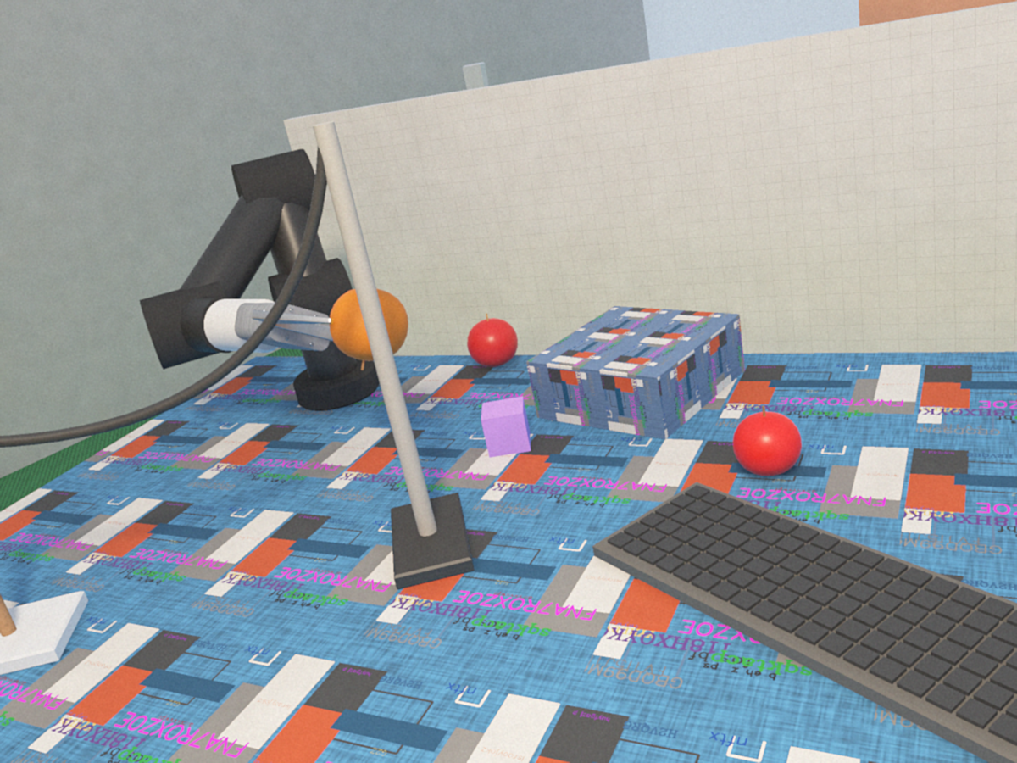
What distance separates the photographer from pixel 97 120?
331.8 centimetres

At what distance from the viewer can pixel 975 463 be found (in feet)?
2.661

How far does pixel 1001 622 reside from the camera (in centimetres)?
60.5

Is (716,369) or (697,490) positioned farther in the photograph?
(716,369)

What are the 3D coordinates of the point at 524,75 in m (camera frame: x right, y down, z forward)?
(0.084, -1.645, 4.932)

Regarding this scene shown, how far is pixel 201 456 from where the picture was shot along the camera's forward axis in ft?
3.796

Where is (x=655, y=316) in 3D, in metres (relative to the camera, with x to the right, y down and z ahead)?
(0.176, -0.078, 1.102)

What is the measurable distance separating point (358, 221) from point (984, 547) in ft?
1.802

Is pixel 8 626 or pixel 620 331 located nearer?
pixel 8 626

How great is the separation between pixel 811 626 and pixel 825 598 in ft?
0.108

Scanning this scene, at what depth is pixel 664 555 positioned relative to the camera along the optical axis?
0.742 metres

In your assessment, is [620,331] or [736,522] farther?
[620,331]

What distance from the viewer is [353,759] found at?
0.621 m

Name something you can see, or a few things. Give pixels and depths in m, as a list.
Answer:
- keyboard (837, 611): 0.643 m

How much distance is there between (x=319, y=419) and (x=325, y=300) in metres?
0.154

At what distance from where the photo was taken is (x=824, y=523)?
2.527 ft

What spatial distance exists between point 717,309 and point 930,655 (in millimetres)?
845

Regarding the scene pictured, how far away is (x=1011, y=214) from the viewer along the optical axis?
45.63 inches
